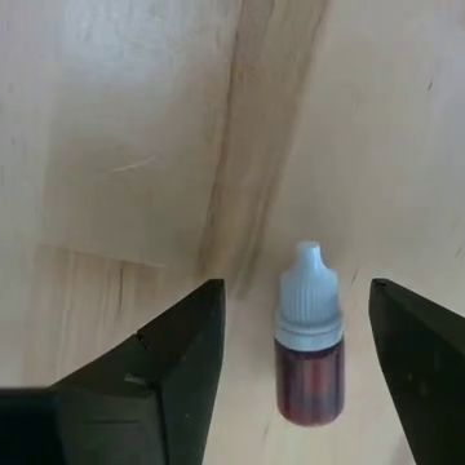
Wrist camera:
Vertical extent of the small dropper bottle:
20 millimetres
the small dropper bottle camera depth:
104 millimetres
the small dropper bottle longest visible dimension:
48 millimetres
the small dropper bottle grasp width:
17 millimetres
